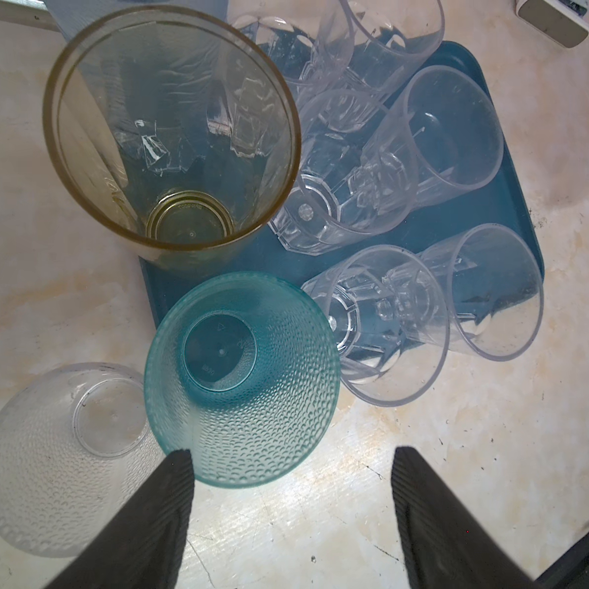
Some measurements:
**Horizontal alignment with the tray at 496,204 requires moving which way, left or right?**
Right.

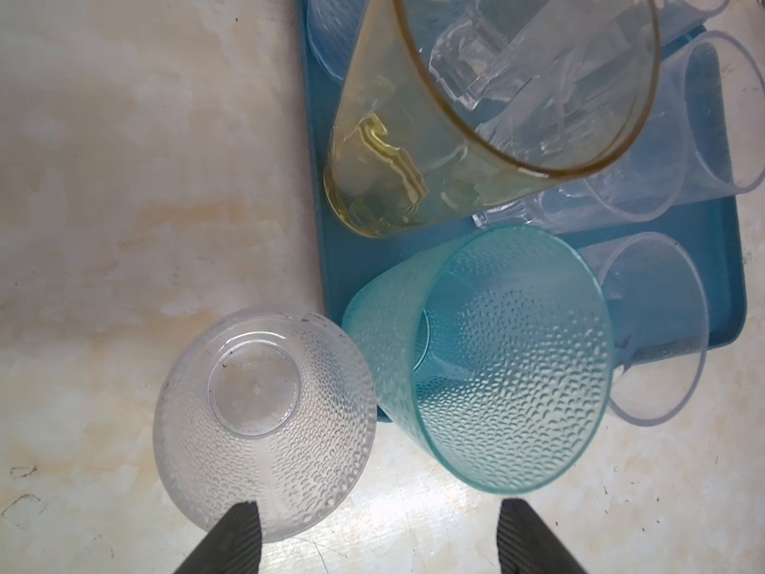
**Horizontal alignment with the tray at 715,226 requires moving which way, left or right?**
Right.

